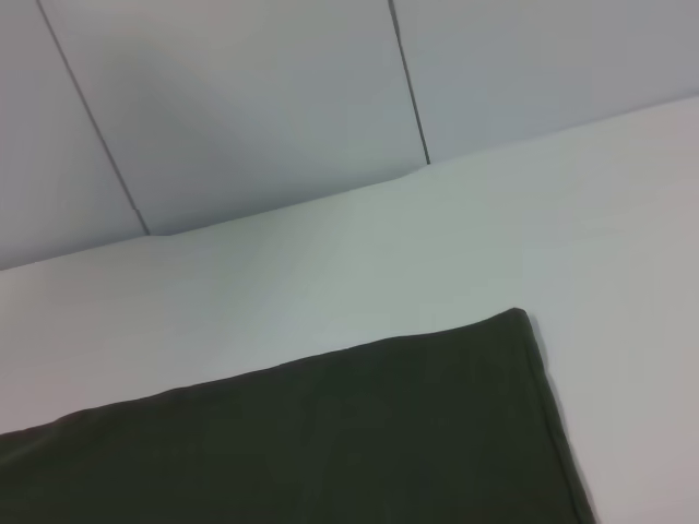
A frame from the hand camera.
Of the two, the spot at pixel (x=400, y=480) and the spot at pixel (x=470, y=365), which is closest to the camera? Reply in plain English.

The spot at pixel (x=400, y=480) is in front.

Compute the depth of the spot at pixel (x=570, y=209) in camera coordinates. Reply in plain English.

629 millimetres from the camera.

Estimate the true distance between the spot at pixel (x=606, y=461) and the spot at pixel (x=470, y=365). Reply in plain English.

Roughly 122 millimetres in a straight line.

